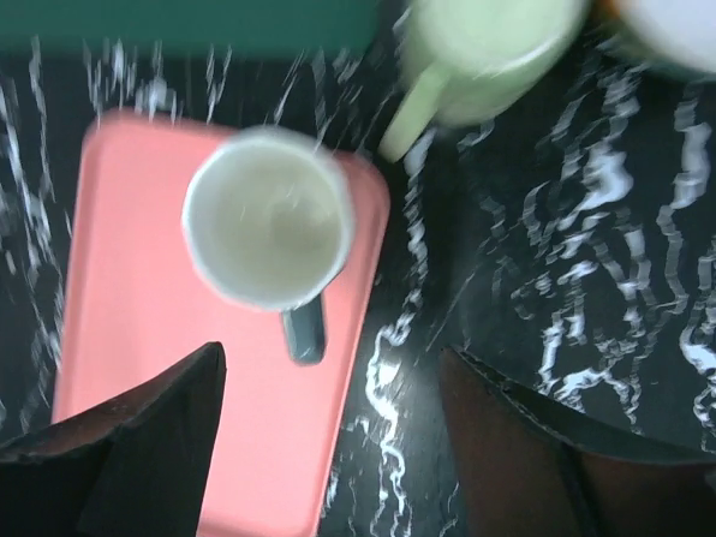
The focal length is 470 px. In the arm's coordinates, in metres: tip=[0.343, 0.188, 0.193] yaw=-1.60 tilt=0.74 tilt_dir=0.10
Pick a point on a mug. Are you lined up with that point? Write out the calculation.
Mug: at (268, 219)
Spot straight below the gripper: (363, 283)
Error right in the image ≈ -0.041 m
Error up in the image ≈ 0.044 m
Image right, in the arm's axes = (cos(yaw), sin(yaw)) = (cos(-1.60), sin(-1.60)) = (-0.029, -1.000)
Image up, in the arm's axes = (-sin(yaw), cos(yaw)) = (1.000, -0.029)
Move = error right × image right + error up × image up = -0.041 × (-0.029, -1.000) + 0.044 × (1.000, -0.029) = (0.045, 0.040) m
Goal = tip + move = (0.343, 0.188) + (0.045, 0.040) = (0.388, 0.228) m
Length of the move = √(0.045² + 0.040²) = 0.060 m
Lined up (within 0.02 m)? 0.060 ≥ 0.02, so no
